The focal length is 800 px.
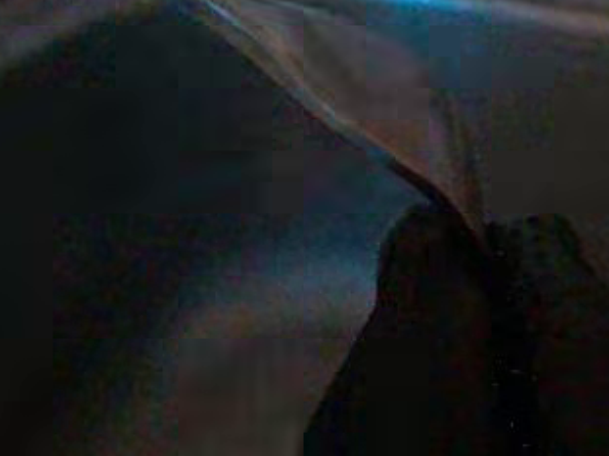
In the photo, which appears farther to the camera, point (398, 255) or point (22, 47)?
point (22, 47)

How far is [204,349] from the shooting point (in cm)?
36.4

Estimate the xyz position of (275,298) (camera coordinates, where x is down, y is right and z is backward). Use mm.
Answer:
(33, -13, -387)

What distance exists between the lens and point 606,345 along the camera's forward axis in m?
0.067

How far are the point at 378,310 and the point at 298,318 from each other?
0.310 metres

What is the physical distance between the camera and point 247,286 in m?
0.383

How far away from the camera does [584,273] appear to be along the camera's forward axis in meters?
0.080

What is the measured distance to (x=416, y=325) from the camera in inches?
2.81

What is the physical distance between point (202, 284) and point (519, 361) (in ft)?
1.000

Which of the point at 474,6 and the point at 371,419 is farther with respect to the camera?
the point at 474,6

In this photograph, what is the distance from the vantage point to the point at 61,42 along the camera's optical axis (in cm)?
27.7

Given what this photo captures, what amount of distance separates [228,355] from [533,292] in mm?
301

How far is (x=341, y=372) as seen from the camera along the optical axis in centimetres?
7.2

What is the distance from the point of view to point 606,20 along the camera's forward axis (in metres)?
0.316

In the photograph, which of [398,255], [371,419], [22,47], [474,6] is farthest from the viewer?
[474,6]

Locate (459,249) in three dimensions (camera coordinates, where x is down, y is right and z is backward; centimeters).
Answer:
(0.2, 1.6, -8.3)

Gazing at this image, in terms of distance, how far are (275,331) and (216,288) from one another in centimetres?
3.4
